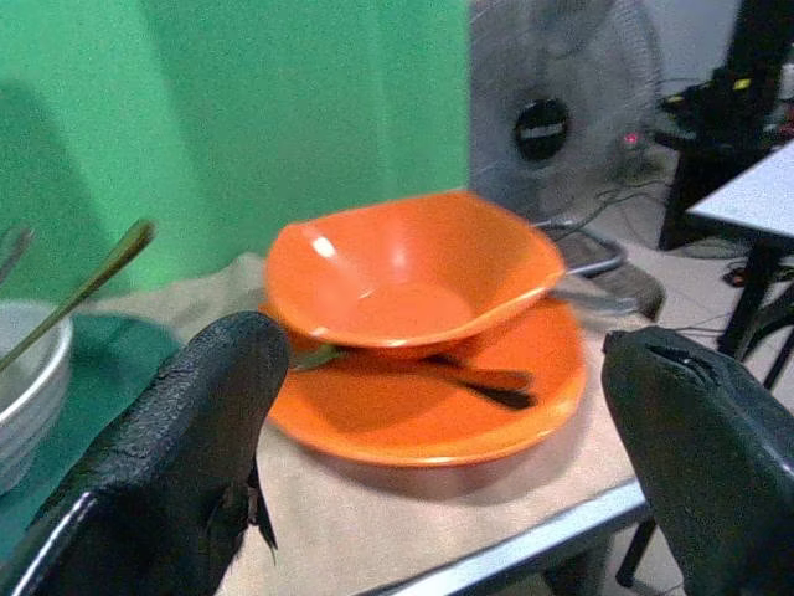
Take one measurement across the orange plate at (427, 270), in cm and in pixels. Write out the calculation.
Actual span ≈ 17.3 cm
Opposite edges: (268, 297), (555, 249)
Span in the image = √((555 − 268)² + (297 − 249)²) = 291 px
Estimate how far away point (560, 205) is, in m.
0.856
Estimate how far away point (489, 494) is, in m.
0.232
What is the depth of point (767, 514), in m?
0.060
